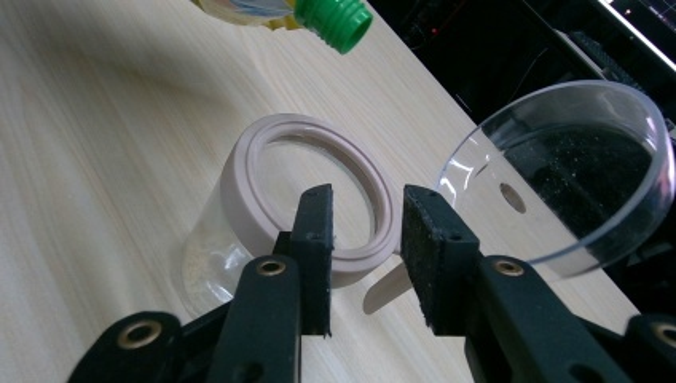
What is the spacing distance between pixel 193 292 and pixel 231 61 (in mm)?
219

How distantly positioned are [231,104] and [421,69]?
1.269ft

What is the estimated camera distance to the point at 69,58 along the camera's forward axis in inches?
8.83

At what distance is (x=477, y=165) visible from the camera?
160mm

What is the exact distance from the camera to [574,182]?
0.451 feet

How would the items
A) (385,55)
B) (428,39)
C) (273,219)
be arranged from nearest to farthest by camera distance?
1. (273,219)
2. (385,55)
3. (428,39)

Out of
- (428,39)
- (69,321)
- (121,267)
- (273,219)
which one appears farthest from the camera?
(428,39)

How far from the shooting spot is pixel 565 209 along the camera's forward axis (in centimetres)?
14.0

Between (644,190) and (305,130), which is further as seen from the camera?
(305,130)

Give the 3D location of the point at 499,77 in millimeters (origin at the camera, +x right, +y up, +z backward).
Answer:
(846, 596, -1782)

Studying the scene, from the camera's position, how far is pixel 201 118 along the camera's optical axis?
25.5cm

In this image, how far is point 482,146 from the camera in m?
0.16

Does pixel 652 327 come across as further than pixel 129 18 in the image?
No

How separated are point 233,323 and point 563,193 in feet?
0.46

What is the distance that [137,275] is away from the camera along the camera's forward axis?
0.17 meters

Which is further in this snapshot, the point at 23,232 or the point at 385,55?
the point at 385,55

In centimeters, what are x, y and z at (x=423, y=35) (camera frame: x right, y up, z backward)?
(49.8, 89.7, -197.5)

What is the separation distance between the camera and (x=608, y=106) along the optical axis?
12.1 cm

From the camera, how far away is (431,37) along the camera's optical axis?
6.480 feet

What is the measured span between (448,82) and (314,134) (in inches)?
77.48

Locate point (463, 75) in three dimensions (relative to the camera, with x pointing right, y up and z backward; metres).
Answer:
(0.694, 0.639, -1.889)

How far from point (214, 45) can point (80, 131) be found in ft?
0.51

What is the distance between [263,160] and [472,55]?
1983mm
